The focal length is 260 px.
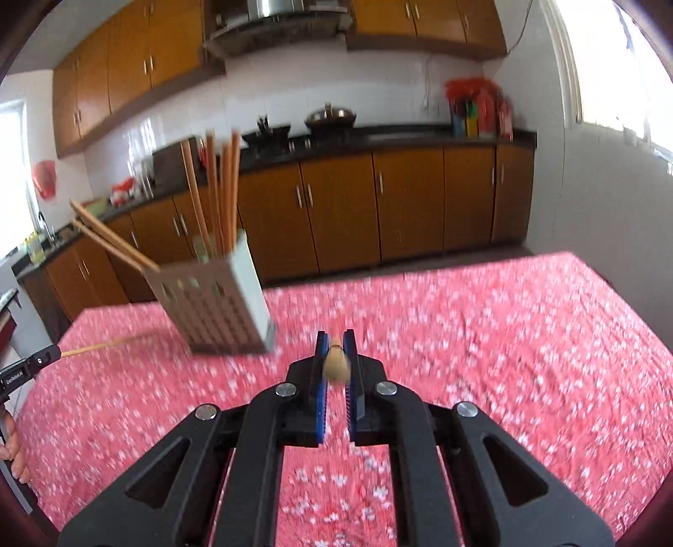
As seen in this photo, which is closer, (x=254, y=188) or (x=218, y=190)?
(x=218, y=190)

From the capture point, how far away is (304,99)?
1.520 m

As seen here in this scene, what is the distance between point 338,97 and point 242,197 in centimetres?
101.2

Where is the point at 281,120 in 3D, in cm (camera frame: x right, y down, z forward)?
(-38.5, -108.1, 158.2)

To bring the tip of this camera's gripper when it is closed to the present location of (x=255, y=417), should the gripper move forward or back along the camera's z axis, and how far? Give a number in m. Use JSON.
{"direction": "back", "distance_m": 0.068}

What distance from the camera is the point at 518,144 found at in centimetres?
120.9

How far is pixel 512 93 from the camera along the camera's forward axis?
1210mm

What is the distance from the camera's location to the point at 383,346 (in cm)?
30.4

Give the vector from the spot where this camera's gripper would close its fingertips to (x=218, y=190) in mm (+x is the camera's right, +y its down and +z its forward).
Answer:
(-92, -100, 50)

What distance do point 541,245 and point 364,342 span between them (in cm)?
181.4

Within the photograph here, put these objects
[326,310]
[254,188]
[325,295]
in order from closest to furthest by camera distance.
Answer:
[326,310] → [325,295] → [254,188]

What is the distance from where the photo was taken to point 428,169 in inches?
51.17

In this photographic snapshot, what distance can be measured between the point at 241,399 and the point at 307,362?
212 millimetres

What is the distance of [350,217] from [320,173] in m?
0.298

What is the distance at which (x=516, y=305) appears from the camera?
32.2 centimetres

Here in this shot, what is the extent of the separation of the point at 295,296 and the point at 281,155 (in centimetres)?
110.5

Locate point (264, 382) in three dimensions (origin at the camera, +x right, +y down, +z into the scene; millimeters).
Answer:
(-83, 126, 274)

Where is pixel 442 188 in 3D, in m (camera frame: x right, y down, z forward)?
(0.617, -0.493, 1.360)

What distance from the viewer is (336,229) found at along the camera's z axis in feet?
4.759

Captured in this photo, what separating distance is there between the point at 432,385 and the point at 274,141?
59.13 inches

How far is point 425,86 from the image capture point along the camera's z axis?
1.496 metres

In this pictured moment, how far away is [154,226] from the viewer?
1.302 m

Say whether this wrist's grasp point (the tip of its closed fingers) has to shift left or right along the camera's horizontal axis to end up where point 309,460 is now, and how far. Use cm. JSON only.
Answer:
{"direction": "left", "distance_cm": 2.5}

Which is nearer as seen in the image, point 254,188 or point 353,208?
point 254,188

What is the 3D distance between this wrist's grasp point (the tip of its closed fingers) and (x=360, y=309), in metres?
0.243

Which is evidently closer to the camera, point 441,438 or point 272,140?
point 441,438

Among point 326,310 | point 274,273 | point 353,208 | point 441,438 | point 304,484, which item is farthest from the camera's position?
point 274,273
